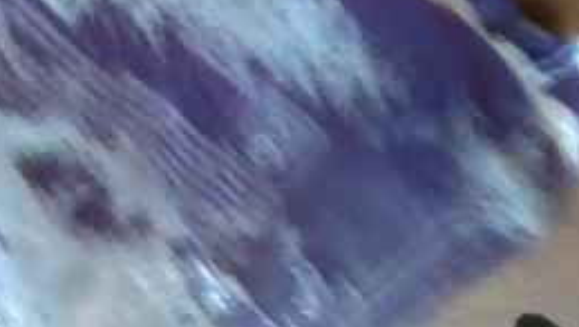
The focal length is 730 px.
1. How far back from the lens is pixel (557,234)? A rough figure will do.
About 6 inches
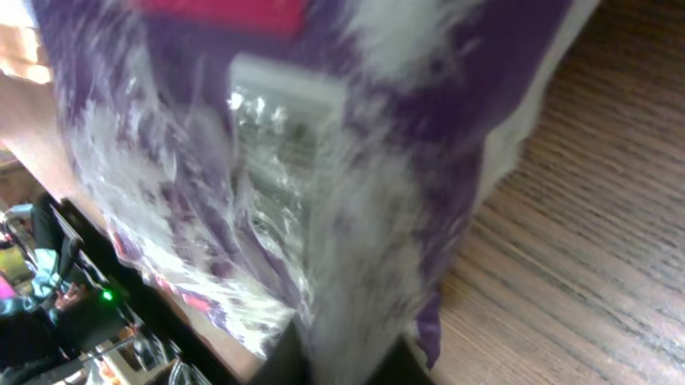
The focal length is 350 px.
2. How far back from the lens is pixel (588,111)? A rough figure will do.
About 3 inches
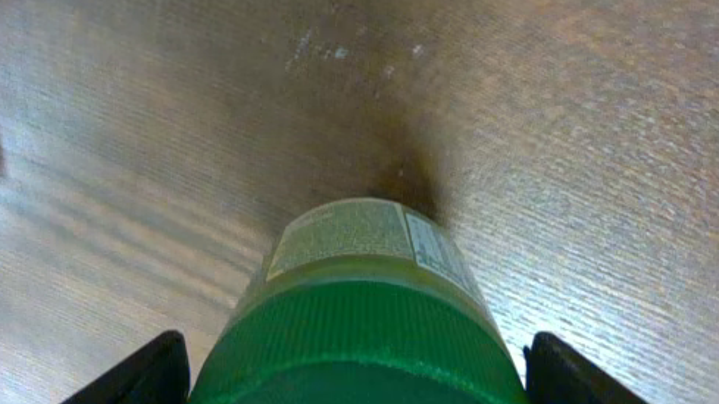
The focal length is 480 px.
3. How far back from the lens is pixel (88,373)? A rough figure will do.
About 8 inches
